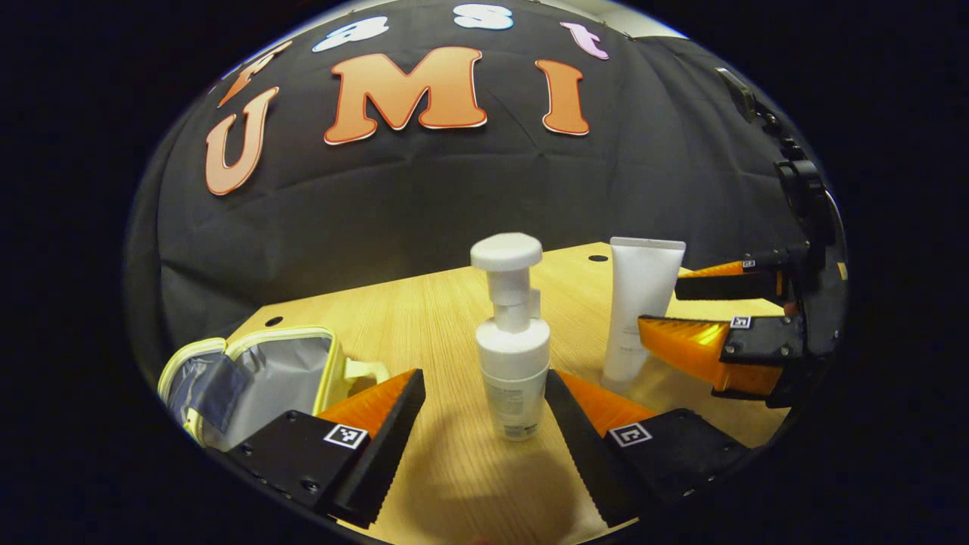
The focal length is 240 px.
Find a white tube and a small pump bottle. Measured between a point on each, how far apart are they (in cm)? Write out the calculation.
White tube: pixel (647, 260), depth ~ 15.0 cm
Small pump bottle: pixel (512, 334), depth ~ 12.3 cm
Difference in the image plane ~ 11.6 cm
Depth difference = 15.0 - 12.3 = 2.7 cm
Total distance = sqrt(difference in the image plane**2 + depth difference**2) = sqrt(11.6**2 + 2.7**2) = 11.9 cm
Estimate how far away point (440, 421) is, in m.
0.212
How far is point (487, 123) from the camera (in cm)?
47.7
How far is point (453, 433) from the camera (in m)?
0.196
